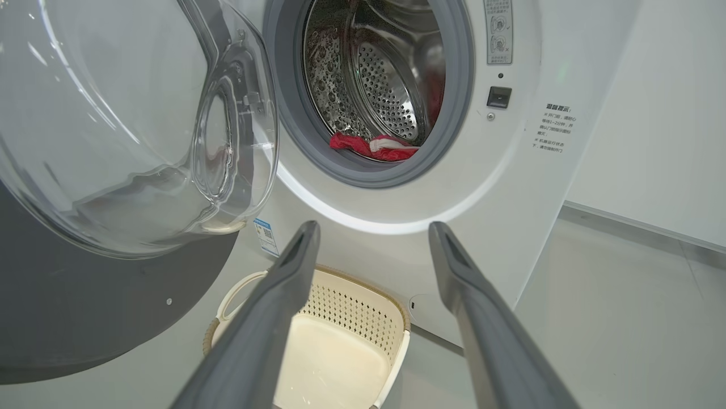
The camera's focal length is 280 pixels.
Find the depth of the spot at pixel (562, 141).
10.4 inches or so.
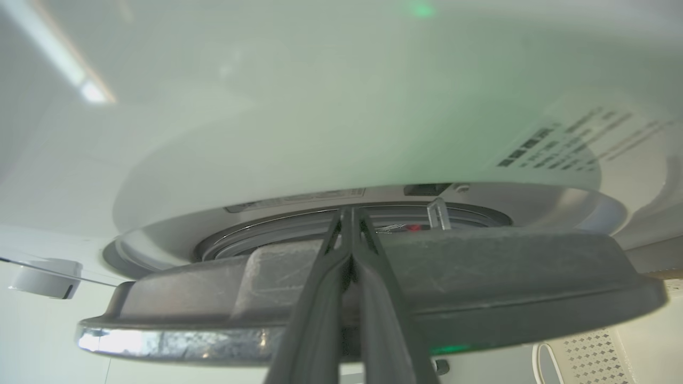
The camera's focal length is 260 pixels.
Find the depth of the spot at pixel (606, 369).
14.6 inches or so.
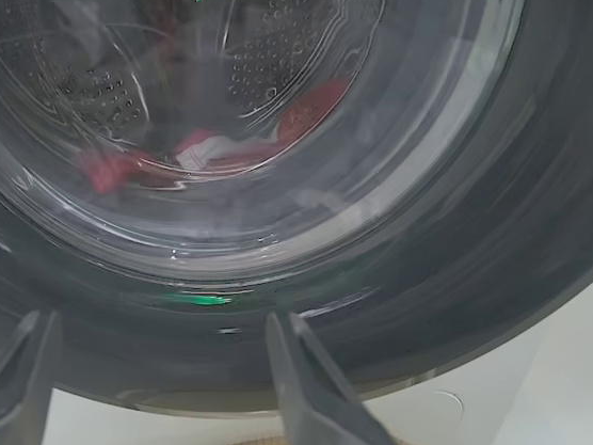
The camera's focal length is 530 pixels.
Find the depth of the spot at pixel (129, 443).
16.9 inches or so.
